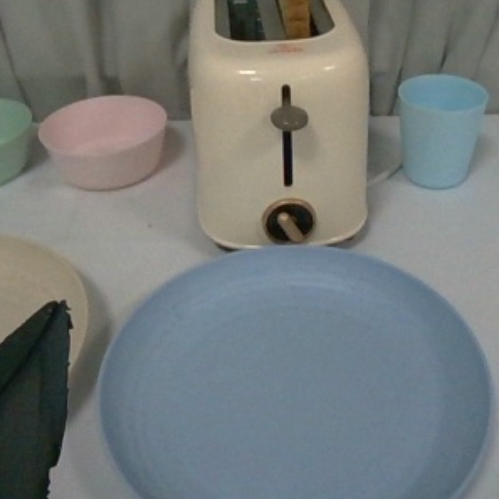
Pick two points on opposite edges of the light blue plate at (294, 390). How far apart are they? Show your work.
Actual span ≈ 21.8 cm
Edges: (99, 399), (491, 399)
Span in pixels = 491 - 99 = 392 px
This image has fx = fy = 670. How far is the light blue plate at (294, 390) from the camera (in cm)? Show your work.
Depth = focal length · actual span / span in pixels = 670 · 21.8 / 392 = 37.3 cm
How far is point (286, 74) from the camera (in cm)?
43.9
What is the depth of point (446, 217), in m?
0.553
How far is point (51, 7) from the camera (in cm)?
62.3
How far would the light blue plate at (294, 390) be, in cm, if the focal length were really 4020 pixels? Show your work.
Depth = focal length · actual span / span in pixels = 4020 · 21.8 / 392 = 223.6 cm
